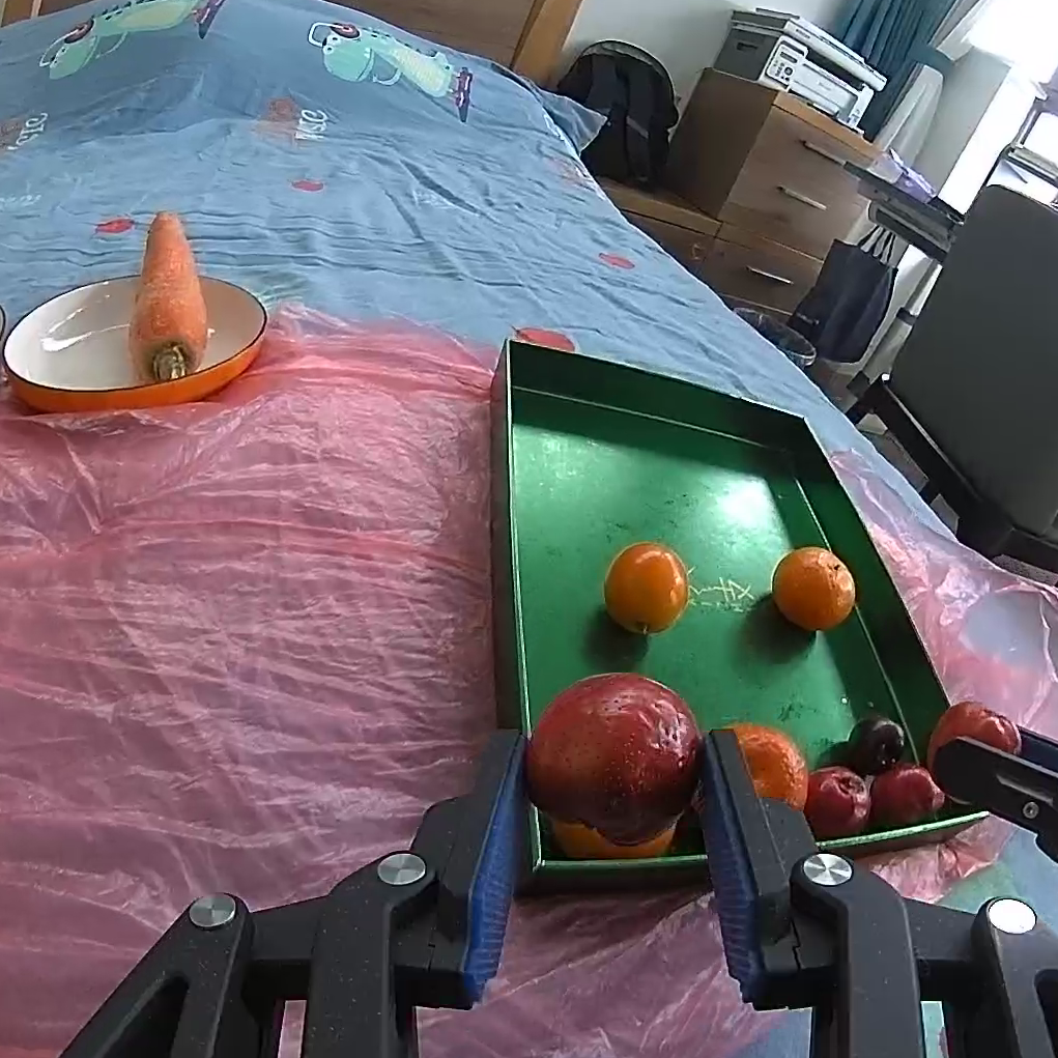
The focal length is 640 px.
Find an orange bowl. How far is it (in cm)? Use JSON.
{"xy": [88, 371], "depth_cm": 26.3}
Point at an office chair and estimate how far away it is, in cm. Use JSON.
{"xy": [1009, 371], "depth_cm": 77.0}
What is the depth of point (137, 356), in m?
0.258
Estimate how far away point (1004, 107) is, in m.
1.289
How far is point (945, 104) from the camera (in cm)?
139.6
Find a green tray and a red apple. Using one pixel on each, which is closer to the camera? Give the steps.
Green tray: at (658, 464), depth ≈ 38.0 cm
Red apple: at (615, 755), depth ≈ 10.1 cm
Depths: 10.1 < 38.0
Closer to the camera: red apple
